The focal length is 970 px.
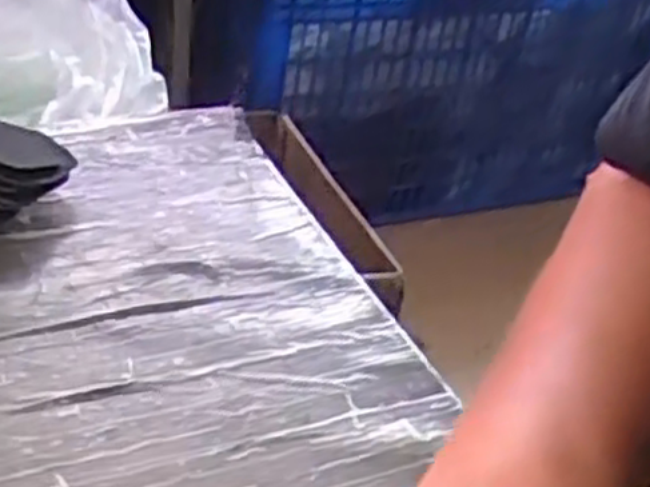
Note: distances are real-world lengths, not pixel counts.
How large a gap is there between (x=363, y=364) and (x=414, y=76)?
5.562 ft

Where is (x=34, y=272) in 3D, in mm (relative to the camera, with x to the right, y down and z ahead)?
(-151, 15, 491)

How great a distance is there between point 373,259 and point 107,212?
47.6 cm

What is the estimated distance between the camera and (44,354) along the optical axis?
44.3 cm

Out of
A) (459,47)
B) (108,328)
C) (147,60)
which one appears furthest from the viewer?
(459,47)

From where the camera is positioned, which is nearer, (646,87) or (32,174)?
(646,87)

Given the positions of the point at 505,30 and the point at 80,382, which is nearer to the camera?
the point at 80,382

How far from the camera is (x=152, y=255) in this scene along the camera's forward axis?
1.713 feet

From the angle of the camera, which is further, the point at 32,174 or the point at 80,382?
the point at 32,174

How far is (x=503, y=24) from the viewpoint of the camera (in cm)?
212.8

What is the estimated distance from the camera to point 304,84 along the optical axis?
2.019 meters

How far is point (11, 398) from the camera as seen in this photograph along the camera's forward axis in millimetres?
413

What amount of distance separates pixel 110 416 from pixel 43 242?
0.139 metres

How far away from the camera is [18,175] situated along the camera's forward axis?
20.04 inches

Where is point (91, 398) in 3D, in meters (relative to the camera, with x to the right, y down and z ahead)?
(-0.104, 0.069, 0.421)

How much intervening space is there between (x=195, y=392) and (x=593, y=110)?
79.78 inches

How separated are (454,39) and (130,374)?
5.770ft

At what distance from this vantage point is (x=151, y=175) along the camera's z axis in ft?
1.938

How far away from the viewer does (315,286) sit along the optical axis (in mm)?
518

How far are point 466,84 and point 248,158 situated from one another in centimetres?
161.0

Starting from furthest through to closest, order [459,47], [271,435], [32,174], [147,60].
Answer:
1. [459,47]
2. [147,60]
3. [32,174]
4. [271,435]

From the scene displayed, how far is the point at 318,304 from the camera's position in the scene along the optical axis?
0.506 metres

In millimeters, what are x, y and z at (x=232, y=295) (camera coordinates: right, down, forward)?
(-48, 27, 502)
